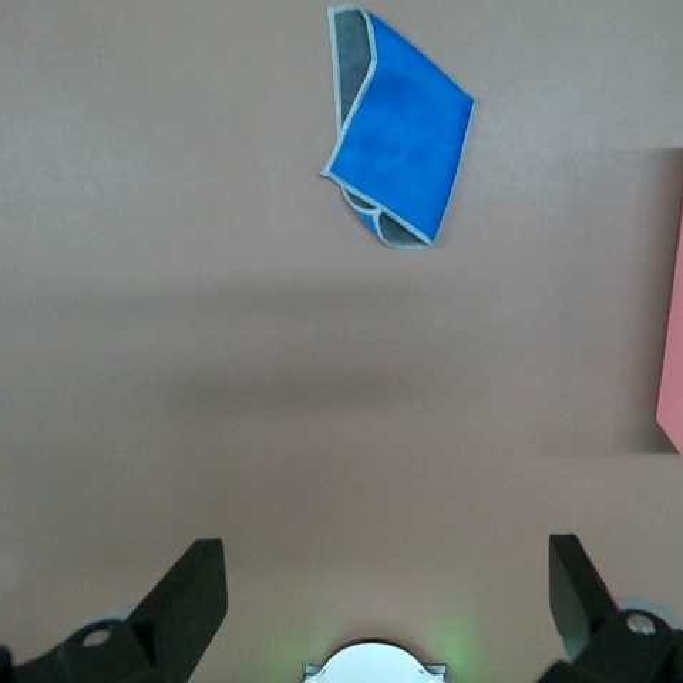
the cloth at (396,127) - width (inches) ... 5.1
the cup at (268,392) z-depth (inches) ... not found
